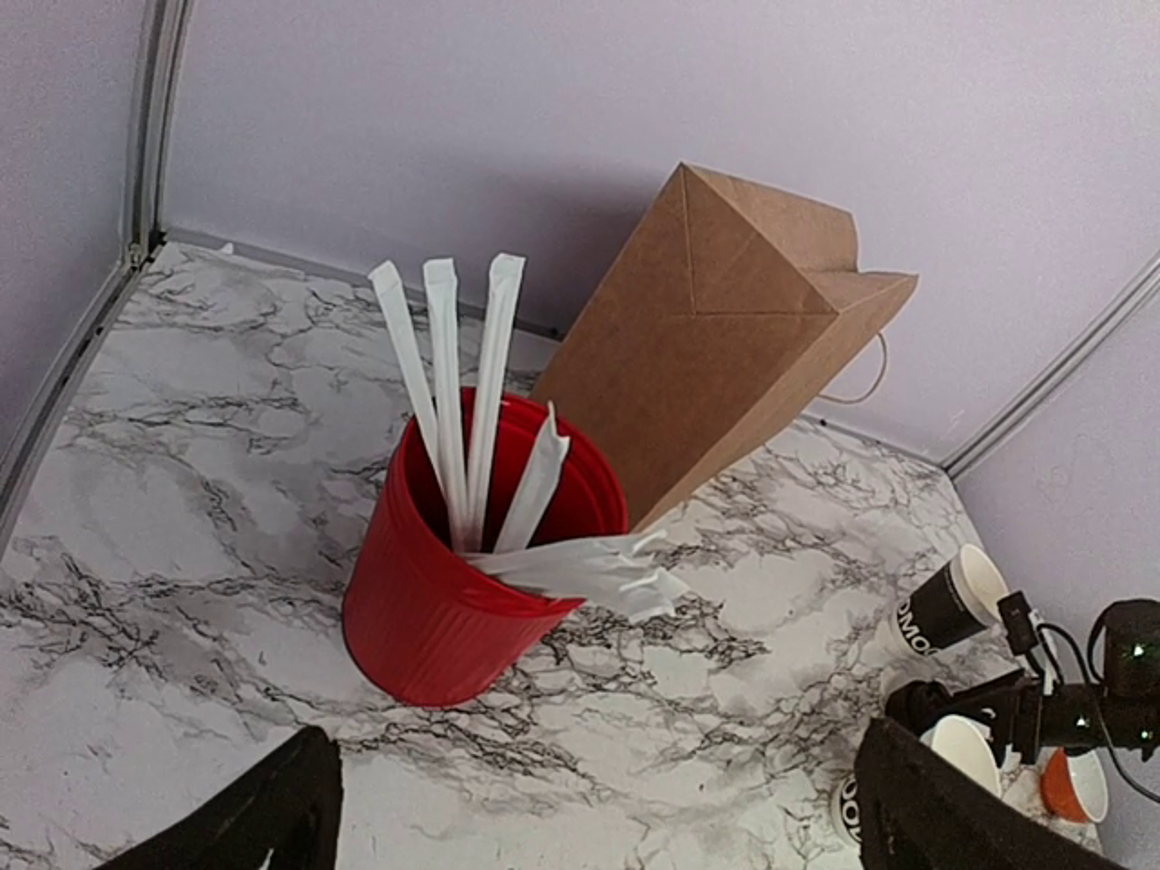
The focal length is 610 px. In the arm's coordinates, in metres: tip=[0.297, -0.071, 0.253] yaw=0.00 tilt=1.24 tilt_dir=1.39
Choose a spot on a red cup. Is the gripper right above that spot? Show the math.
Red cup: pixel (432, 629)
Spot straight below the gripper: (371, 853)
Offset right in the picture ≈ -0.002 m
Offset up in the picture ≈ 0.090 m
Picture right, in the arm's axes = (cos(yaw), sin(yaw)) = (cos(0.00), sin(0.00)) = (1.000, 0.000)
Picture up, in the arm's axes = (-sin(yaw), cos(yaw)) = (0.000, 1.000)
Move = offset right * picture right + offset up * picture up = -0.002 * (1.000, 0.000) + 0.090 * (0.000, 1.000) = (-0.002, 0.090) m
Goal = tip + move = (0.297, -0.071) + (-0.002, 0.090) = (0.295, 0.019) m
Length of the move = sqrt((-0.002)^2 + 0.090^2) = 0.090 m
Lined up (within 0.02 m)? 0.090 >= 0.02, so no
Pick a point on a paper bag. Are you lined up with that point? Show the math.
Paper bag: pixel (734, 303)
Spot straight below the gripper: (371, 853)
Offset right in the picture ≈ 0.096 m
Offset up in the picture ≈ 0.239 m
Picture right, in the arm's axes = (cos(yaw), sin(yaw)) = (cos(0.00), sin(0.00)) = (1.000, 0.000)
Picture up, in the arm's axes = (-sin(yaw), cos(yaw)) = (0.000, 1.000)
Move = offset right * picture right + offset up * picture up = 0.096 * (1.000, 0.000) + 0.239 * (0.000, 1.000) = (0.096, 0.239) m
Goal = tip + move = (0.297, -0.071) + (0.096, 0.239) = (0.393, 0.168) m
Length of the move = sqrt(0.096^2 + 0.239^2) = 0.258 m
Lined up (within 0.02 m)? 0.258 >= 0.02, so no
